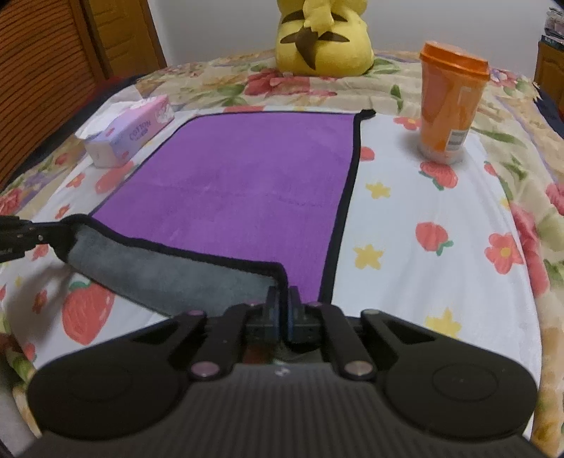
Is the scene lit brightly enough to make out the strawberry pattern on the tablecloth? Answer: Yes, it is clearly lit.
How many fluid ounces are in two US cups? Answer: There are 16 US fluid ounces in two US cups.
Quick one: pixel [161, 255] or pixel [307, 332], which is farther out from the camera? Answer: Pixel [161, 255].
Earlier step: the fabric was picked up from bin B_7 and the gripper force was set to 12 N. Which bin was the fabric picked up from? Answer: The fabric was picked up from bin B_7.
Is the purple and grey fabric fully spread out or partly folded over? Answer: It is partly folded over, with its grey underside showing near the gripper.
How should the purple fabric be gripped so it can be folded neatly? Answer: Pinch it gently by an edge or corner.
